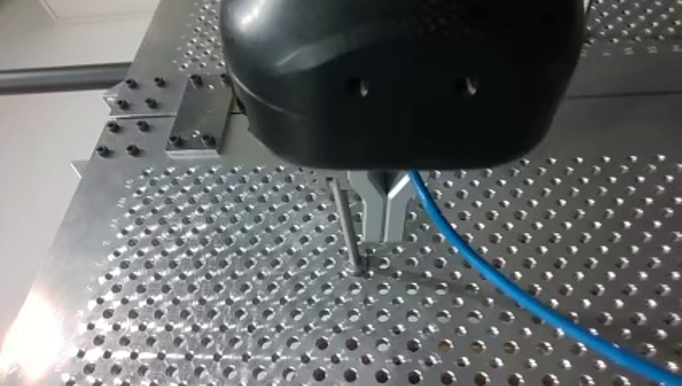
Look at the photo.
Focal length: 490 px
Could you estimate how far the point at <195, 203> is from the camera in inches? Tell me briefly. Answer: The point at <195, 203> sits 16.0 inches from the camera.
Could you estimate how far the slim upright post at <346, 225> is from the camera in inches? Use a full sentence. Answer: The slim upright post at <346, 225> sits 12.2 inches from the camera.
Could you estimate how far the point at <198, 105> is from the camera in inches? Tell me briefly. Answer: The point at <198, 105> sits 18.4 inches from the camera.
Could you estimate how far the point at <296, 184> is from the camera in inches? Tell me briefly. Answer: The point at <296, 184> sits 16.0 inches from the camera.
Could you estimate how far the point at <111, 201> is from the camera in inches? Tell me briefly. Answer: The point at <111, 201> sits 16.5 inches from the camera.
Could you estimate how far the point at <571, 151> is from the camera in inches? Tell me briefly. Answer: The point at <571, 151> sits 15.3 inches from the camera.
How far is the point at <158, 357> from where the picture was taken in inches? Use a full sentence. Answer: The picture puts the point at <158, 357> at a depth of 13.3 inches.
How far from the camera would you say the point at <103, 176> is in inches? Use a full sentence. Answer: The range from the camera to the point at <103, 176> is 17.2 inches.
